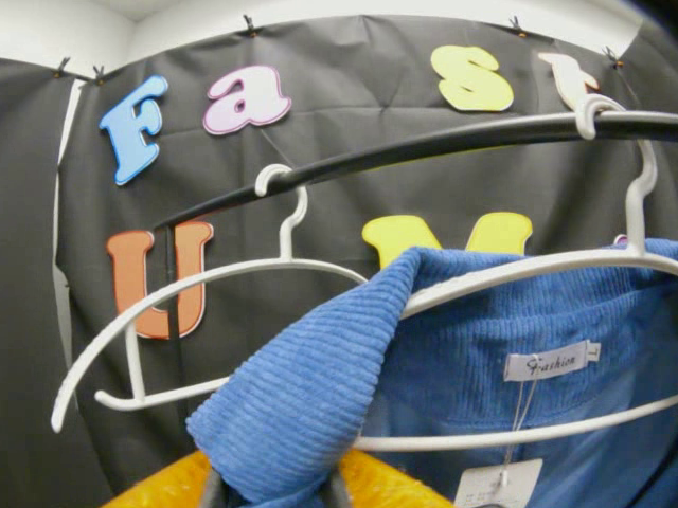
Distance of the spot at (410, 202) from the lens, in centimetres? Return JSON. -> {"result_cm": 64.6}
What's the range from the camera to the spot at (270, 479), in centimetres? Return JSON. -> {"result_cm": 8.2}
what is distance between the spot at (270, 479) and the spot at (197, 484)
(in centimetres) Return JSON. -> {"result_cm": 2.4}
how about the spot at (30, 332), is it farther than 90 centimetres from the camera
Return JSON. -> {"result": false}
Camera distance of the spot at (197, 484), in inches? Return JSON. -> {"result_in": 3.0}
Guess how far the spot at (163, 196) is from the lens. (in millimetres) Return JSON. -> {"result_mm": 697}
